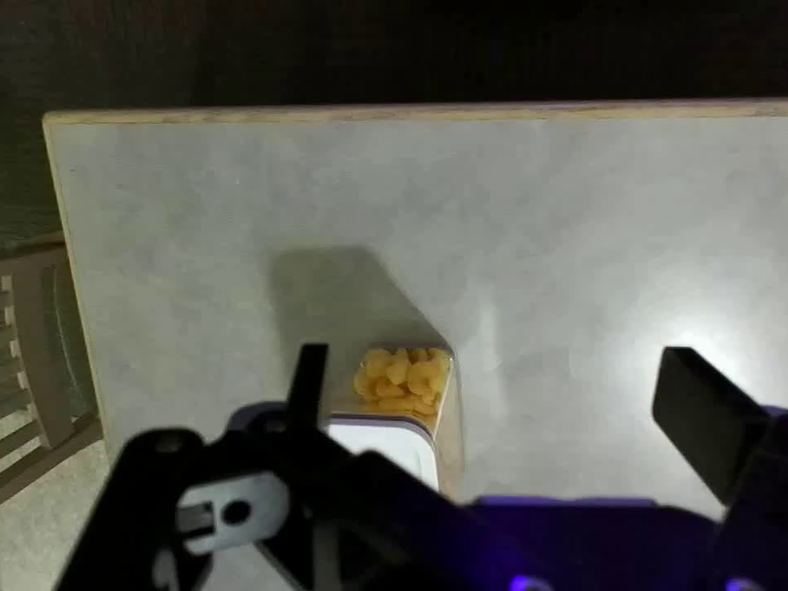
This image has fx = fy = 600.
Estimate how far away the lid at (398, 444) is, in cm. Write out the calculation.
Real span ~ 7.4 cm
Edge pixels: (339, 418), (436, 462)
Span in pixels = sqrt((436 - 339)**2 + (462 - 418)**2) = 107 px
Distance = focal length * real span / span in pixels = 600 * 7.4 / 107 = 41.5 cm
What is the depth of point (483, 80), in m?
1.135
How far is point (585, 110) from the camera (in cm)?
46.5
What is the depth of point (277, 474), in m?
0.106
